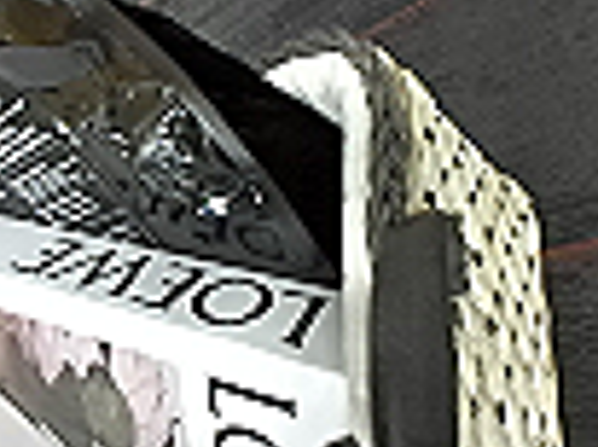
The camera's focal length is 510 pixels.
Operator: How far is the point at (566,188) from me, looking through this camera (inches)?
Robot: 20.0 in
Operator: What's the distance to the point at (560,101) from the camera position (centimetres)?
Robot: 51.3 cm
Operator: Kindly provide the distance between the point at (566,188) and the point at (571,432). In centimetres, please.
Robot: 23.8 cm
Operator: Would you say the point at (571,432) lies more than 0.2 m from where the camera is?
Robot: yes
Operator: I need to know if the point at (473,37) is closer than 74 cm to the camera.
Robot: yes
